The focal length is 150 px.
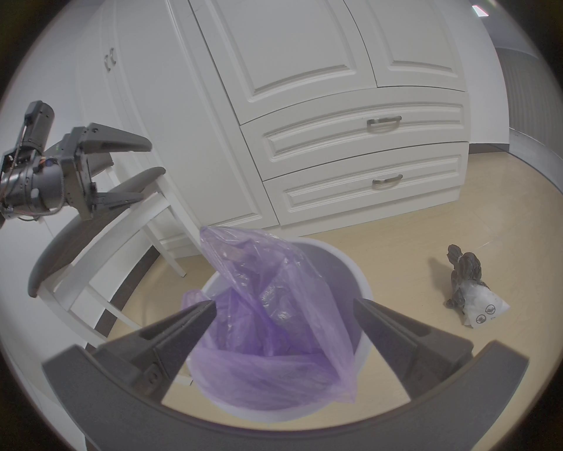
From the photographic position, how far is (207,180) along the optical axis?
1.605ft

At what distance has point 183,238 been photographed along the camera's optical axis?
686mm

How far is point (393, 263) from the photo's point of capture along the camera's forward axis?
374 mm

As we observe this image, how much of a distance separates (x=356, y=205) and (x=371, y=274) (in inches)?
9.35

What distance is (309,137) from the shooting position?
38.5cm

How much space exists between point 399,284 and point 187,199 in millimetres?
762

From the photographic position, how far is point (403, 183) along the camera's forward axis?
424 mm

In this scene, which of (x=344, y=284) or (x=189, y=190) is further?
(x=189, y=190)

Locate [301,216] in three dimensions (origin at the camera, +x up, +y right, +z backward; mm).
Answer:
(36, 72, -542)

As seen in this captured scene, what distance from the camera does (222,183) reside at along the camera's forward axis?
19.41 inches

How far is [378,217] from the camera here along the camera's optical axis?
522 mm

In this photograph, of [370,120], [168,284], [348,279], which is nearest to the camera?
[348,279]

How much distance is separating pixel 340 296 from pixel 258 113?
0.46 m

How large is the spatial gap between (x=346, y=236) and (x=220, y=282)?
1.483ft

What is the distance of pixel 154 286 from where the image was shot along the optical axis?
650 millimetres

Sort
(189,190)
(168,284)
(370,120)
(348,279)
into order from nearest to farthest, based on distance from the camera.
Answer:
(348,279)
(370,120)
(189,190)
(168,284)

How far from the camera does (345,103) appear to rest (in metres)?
0.32

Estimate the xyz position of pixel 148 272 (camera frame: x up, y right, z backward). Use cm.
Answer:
(-31.3, -89.8, -79.5)

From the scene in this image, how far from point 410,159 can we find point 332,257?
18.33 inches

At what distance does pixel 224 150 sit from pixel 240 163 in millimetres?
66

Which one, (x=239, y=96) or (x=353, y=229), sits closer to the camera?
(x=239, y=96)

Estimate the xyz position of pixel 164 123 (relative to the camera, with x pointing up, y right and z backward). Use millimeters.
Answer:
(340, -389, -367)

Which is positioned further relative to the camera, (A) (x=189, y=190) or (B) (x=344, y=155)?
(A) (x=189, y=190)
